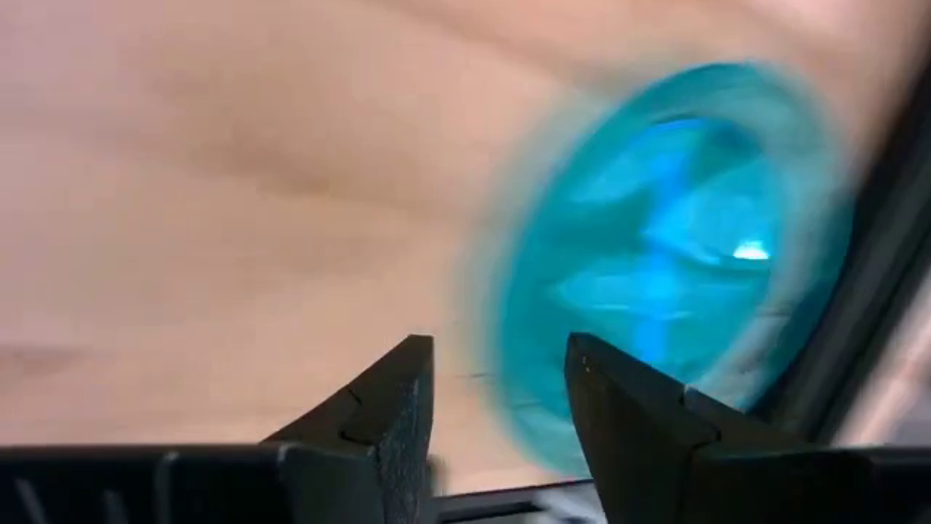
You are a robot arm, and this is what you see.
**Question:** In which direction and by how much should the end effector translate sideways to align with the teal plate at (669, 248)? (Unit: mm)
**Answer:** right 66 millimeters

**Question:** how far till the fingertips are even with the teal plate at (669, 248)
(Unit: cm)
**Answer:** 7.0 centimeters

